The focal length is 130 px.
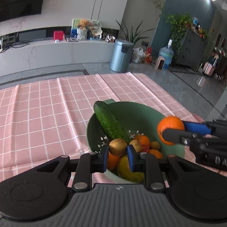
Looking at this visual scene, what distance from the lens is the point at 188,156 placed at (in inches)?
12.04

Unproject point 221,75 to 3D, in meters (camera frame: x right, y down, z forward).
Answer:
(4.152, -1.539, 3.585)

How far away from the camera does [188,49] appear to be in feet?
7.284

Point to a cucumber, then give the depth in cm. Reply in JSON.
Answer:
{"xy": [109, 122], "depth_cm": 23.3}

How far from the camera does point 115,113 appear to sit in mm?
299

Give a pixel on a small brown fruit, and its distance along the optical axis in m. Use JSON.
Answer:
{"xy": [117, 147], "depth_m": 0.147}

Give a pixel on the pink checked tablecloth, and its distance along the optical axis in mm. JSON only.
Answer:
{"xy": [31, 111], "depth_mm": 320}

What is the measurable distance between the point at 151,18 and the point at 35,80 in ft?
6.806

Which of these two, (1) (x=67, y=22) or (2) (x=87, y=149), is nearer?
(2) (x=87, y=149)

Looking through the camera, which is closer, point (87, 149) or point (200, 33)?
point (87, 149)

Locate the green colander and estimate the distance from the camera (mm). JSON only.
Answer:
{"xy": [136, 111], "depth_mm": 309}

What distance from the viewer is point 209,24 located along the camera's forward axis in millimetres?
2191

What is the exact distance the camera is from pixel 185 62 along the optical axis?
248.1cm

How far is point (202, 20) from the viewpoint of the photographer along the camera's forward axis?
2033 mm

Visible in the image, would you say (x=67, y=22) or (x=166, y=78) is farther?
(x=166, y=78)

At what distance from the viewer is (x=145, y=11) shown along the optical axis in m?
1.625

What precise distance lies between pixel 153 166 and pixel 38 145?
0.866ft

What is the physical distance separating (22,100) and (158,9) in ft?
8.142

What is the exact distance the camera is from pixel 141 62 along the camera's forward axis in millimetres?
2124

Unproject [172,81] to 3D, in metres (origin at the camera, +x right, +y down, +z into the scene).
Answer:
(0.892, -0.486, 1.785)

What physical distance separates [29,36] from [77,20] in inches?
26.24
